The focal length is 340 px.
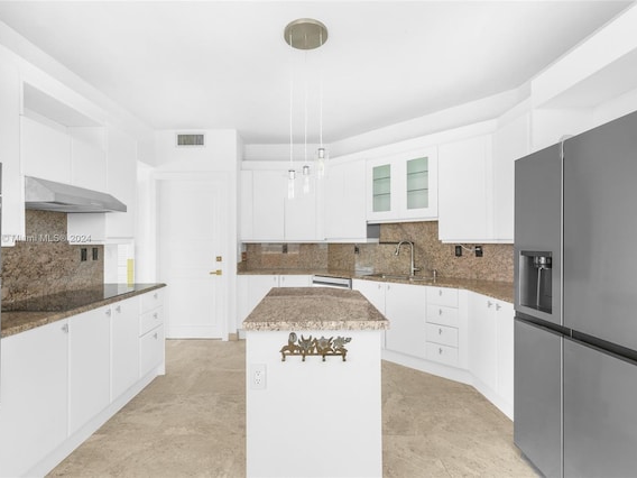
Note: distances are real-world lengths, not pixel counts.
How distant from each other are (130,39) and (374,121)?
8.79ft

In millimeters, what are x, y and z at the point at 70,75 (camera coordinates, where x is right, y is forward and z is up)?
(-2098, 2834, 1377)

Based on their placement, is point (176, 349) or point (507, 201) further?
point (176, 349)

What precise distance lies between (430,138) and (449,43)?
3.99ft

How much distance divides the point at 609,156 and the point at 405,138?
114 inches

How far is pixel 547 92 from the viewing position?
2287 mm

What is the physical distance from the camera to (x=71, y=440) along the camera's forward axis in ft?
6.89

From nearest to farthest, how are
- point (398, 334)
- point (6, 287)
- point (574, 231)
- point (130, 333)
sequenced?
point (574, 231) → point (6, 287) → point (130, 333) → point (398, 334)

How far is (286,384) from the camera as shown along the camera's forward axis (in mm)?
1730

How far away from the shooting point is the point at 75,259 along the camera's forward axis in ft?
9.84

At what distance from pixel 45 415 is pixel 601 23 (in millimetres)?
4132

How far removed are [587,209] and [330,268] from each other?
3624 mm

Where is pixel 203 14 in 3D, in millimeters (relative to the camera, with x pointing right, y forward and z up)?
(-721, 2131, 1406)

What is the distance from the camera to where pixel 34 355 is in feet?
5.78

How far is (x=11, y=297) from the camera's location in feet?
7.57

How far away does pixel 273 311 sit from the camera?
6.29 ft

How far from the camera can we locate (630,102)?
2.18 meters

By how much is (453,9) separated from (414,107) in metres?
1.60

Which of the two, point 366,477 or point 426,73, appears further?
point 426,73

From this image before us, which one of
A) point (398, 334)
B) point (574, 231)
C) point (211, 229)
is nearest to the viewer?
point (574, 231)

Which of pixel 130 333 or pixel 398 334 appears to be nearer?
pixel 130 333

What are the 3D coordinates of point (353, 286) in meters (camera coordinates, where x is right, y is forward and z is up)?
(0.42, 4.14, -0.57)

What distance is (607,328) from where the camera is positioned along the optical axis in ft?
4.83
